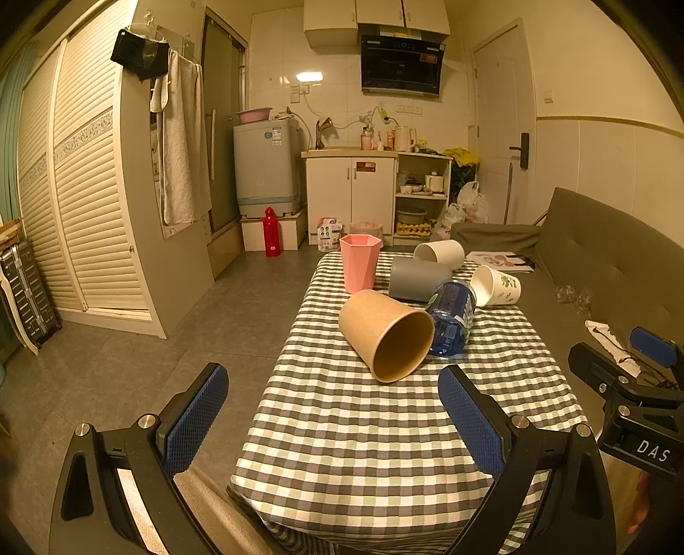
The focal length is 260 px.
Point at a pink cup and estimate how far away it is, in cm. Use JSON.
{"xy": [360, 263], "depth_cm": 42.8}
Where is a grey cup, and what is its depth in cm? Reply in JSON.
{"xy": [417, 280], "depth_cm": 40.5}
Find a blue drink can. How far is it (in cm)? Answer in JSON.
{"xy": [451, 320], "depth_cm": 28.2}
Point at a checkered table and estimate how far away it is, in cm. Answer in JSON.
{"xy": [376, 436], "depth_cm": 22.0}
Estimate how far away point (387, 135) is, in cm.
193.5
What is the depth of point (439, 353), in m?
0.311
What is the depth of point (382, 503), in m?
0.157
